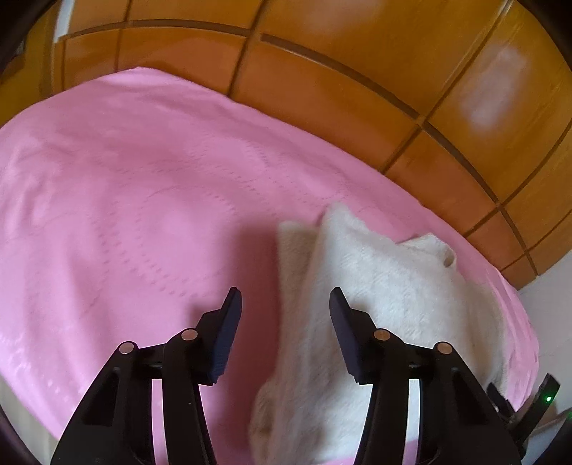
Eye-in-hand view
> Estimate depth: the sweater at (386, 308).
approximately 16.6cm
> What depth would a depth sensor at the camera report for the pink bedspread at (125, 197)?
approximately 17.4cm
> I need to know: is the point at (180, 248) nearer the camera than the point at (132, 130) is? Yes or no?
yes
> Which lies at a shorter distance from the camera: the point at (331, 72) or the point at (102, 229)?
the point at (102, 229)
